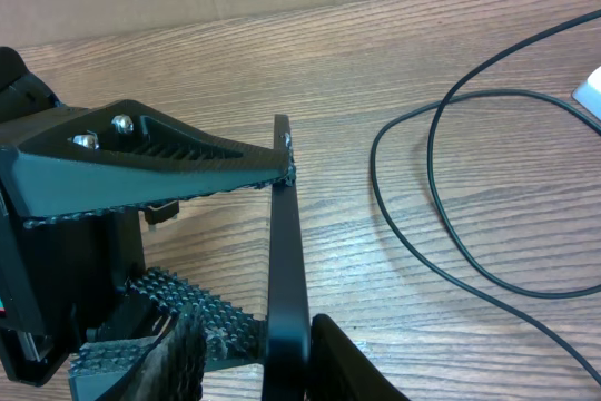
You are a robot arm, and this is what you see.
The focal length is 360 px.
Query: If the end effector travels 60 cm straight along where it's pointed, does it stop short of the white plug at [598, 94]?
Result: No
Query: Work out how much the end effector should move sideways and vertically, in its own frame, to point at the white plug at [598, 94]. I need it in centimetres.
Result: 30.2 cm right, 2.3 cm up
